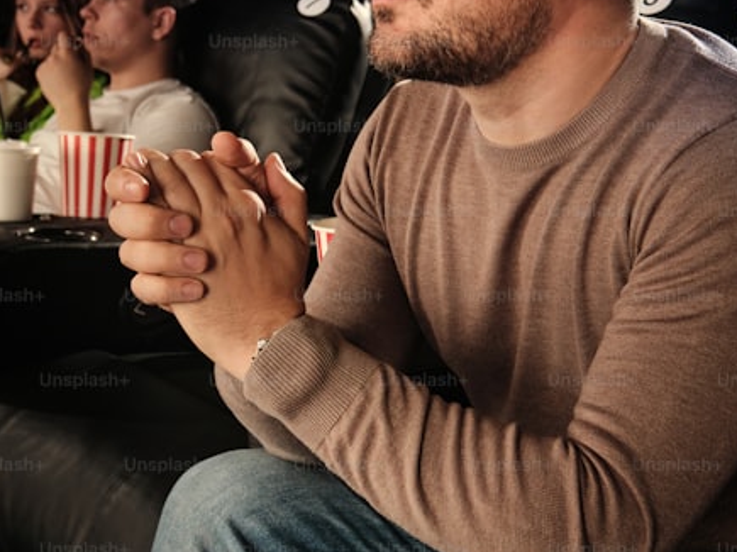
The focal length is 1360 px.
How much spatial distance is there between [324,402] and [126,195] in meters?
0.22

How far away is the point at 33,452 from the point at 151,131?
818mm

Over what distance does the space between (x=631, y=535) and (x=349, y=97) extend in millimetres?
1509

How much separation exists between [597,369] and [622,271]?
5.0 inches

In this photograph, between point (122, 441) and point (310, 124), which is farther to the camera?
point (310, 124)

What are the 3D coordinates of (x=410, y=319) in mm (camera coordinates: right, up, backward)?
(40, -40, -1281)

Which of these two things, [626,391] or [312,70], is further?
[312,70]

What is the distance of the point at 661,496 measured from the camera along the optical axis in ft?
2.86

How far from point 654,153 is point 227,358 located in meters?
0.35

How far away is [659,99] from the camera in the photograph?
1.04m

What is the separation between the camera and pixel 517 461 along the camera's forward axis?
2.93ft

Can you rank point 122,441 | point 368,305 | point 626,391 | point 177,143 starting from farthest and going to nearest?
1. point 177,143
2. point 122,441
3. point 368,305
4. point 626,391

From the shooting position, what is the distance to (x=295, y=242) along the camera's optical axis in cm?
106

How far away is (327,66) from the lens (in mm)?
2280

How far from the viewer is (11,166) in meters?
1.87

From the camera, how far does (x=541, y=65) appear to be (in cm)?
111

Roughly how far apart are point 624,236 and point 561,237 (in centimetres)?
6

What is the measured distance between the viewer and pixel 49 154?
2.40 metres

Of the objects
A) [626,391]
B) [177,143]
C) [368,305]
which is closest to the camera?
[626,391]

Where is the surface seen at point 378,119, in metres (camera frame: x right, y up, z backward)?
(0.01, 0.15, -1.29)

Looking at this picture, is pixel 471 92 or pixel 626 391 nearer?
pixel 626 391

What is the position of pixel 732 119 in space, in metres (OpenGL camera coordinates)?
(0.26, 0.11, -0.97)

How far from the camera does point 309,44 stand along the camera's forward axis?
2.30 metres
